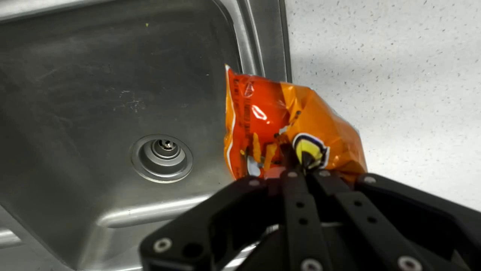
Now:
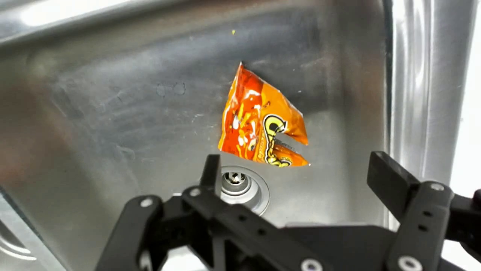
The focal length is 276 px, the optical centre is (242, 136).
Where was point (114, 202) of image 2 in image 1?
[55, 166]
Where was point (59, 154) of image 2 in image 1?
[0, 122]
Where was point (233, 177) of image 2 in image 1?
[165, 144]
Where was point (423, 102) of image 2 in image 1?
hidden
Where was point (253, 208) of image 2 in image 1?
[180, 169]
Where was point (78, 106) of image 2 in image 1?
[15, 81]
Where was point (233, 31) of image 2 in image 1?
[147, 24]
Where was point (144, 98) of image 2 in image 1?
[75, 76]
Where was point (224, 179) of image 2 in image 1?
[158, 145]
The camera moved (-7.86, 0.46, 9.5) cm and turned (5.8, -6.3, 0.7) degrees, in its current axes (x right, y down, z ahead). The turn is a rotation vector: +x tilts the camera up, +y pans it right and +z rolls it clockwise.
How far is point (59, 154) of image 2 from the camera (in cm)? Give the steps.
Same point in image 1: (0, 122)
Lens distortion: small
Without the rotation = (0, 122) rotated by (-5.8, 6.3, -0.7) degrees = (49, 153)
Disparity in x = 49 - 59 = -10 px
Pixels from centre = 49 - 242 = -193 px
Depth = (focal length · move right - pixels from centre · move ahead) / disparity = (276 · (-7.86) - (-193) · 9.5) / (-10) = (-2169.36 - (-1833.5)) / (-10) = -335.86 / (-10) = 33.6 cm
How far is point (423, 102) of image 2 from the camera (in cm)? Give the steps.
Same point in image 1: hidden, so can't triangulate
Depth ≈ 20.6 cm
